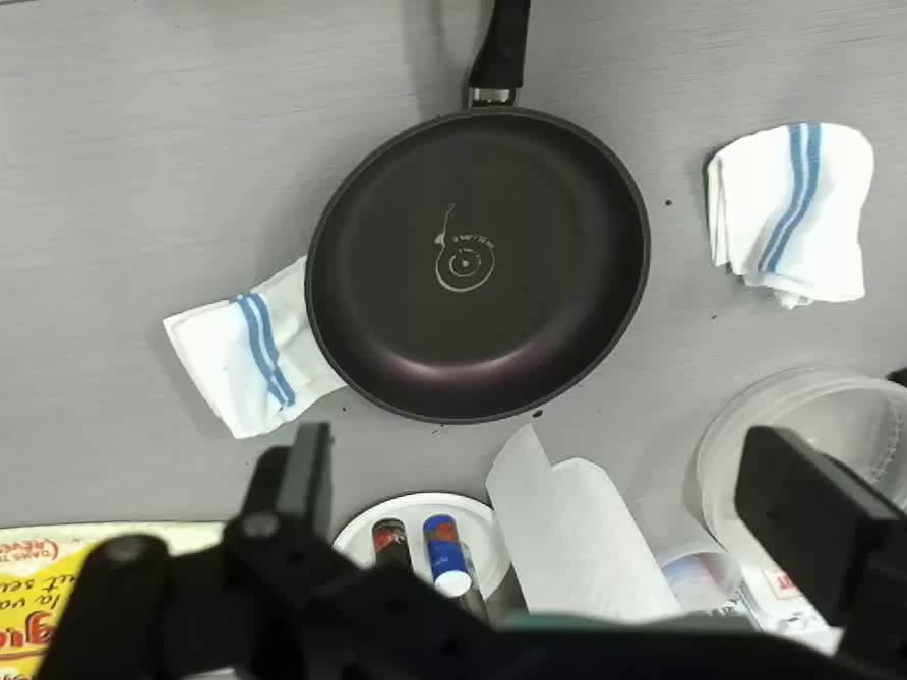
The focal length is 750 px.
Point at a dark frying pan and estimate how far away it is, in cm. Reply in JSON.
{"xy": [478, 305], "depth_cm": 73.9}
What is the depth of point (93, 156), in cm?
64.4
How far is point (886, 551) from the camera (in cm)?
11.5
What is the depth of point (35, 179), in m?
0.650
